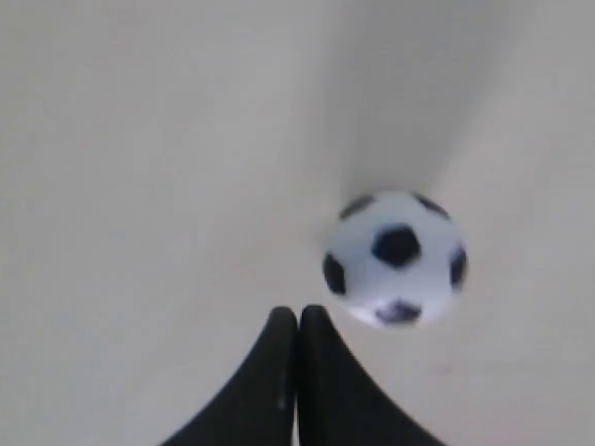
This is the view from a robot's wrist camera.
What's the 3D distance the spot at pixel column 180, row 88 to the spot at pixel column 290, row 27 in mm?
31 millimeters
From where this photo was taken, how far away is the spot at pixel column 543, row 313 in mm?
167 millimeters
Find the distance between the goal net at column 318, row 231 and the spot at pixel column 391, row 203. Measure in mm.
No goal net in view
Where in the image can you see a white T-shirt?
No white T-shirt in this image
